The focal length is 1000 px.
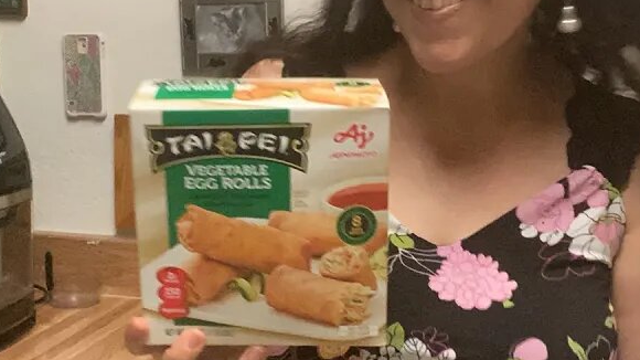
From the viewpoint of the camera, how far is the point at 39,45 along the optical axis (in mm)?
1511

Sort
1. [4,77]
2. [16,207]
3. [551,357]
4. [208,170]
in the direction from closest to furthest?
[208,170]
[551,357]
[16,207]
[4,77]

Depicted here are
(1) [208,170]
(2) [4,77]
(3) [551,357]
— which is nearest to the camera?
(1) [208,170]

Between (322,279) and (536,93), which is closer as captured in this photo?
(322,279)

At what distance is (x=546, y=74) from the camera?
3.25 feet

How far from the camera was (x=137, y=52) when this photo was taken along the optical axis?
148 centimetres

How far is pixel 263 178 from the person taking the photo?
27.5 inches

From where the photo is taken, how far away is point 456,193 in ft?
2.97

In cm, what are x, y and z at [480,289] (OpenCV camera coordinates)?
(13, 9, 84)

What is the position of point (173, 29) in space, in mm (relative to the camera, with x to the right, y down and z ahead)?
(-214, -219, 1457)

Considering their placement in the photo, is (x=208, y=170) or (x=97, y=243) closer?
(x=208, y=170)

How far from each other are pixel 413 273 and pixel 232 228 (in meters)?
0.20

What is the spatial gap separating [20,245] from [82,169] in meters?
0.23

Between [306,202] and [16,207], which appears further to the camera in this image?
[16,207]

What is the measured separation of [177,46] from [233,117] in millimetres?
803

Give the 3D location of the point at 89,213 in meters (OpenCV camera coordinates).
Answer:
(-0.36, 0.05, 1.55)

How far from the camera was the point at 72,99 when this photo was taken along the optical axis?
4.95 ft

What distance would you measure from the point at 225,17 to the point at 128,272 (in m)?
0.42

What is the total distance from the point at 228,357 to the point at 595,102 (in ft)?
1.37

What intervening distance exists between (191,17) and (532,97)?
0.63 m

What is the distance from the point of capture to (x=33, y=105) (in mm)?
1532

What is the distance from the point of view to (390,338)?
2.71ft

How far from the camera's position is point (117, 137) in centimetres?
150
